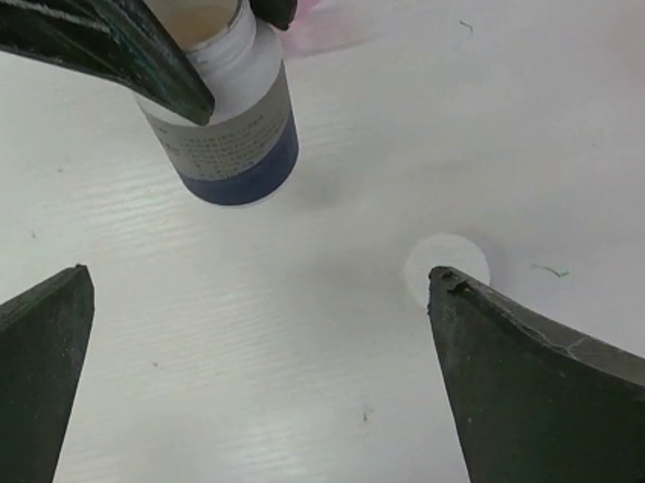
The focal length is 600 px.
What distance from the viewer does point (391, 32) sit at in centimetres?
32.5

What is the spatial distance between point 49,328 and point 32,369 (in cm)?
1.1

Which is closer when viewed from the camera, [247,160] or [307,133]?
[247,160]

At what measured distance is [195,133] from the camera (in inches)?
7.02

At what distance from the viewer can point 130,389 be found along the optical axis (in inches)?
11.86

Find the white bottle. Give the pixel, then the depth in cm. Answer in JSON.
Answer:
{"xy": [221, 89], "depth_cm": 16.7}

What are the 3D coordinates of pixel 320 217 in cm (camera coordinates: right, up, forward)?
(-0.1, 1.3, 30.9)

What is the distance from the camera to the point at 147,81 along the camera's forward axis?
0.157 meters

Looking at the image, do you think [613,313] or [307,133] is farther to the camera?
[307,133]

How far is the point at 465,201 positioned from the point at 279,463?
0.512 ft

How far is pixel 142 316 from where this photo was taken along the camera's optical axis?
0.308 meters

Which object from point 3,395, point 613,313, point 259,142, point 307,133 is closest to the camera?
point 3,395

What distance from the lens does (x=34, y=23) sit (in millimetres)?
154

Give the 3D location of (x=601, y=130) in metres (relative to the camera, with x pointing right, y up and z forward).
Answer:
(0.137, 0.055, 0.303)

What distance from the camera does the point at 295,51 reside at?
0.329 m

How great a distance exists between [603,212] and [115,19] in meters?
0.245

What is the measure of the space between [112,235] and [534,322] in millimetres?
259

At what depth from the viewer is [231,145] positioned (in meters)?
0.186
